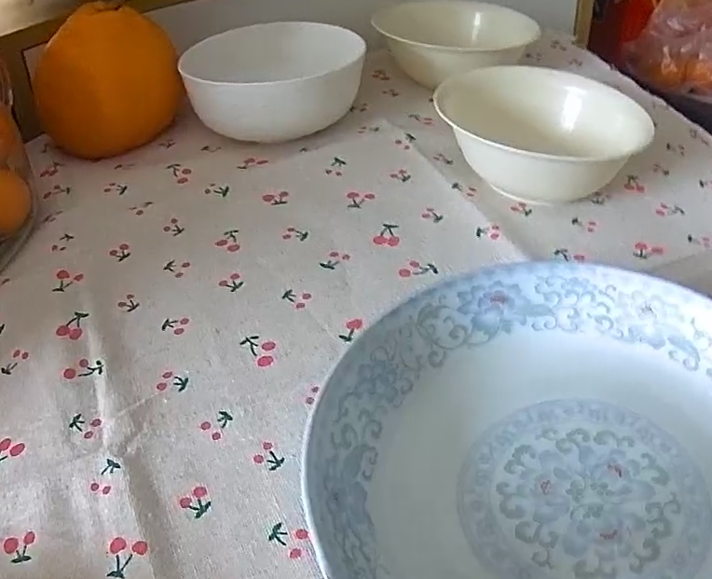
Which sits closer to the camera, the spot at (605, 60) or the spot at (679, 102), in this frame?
spot at (679, 102)

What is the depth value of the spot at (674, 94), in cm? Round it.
67

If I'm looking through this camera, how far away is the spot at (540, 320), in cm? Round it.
25

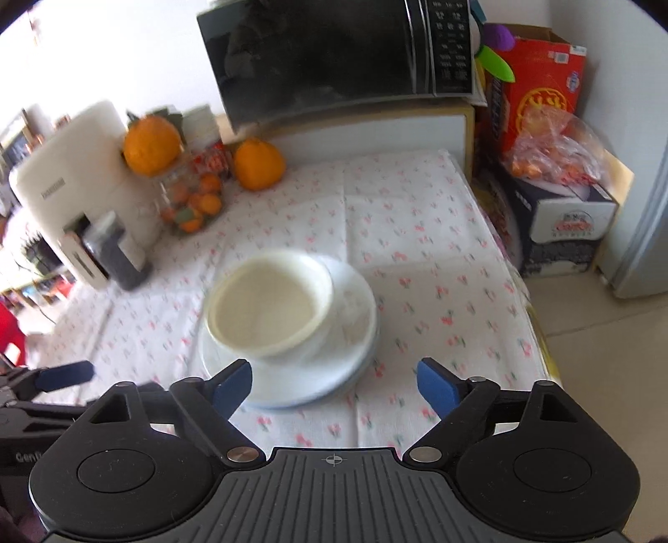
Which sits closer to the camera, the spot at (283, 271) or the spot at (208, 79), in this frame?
spot at (283, 271)

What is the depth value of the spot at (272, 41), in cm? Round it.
38

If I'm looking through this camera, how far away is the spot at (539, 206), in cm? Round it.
53

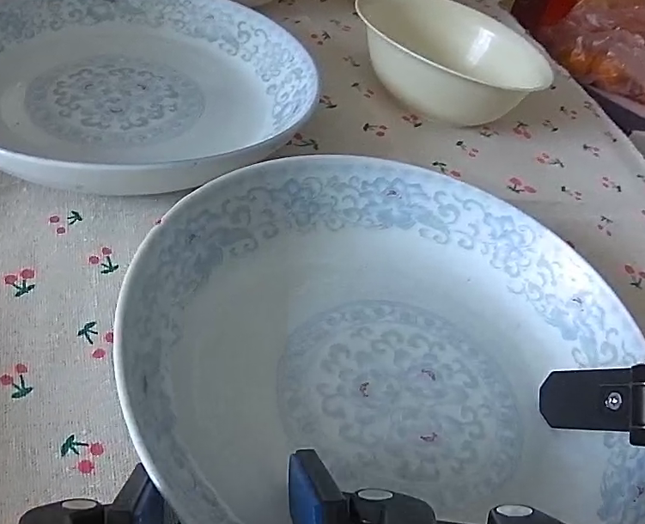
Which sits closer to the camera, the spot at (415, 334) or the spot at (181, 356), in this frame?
spot at (181, 356)

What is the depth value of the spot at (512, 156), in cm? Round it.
34

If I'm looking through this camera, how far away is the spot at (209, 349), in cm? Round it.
18

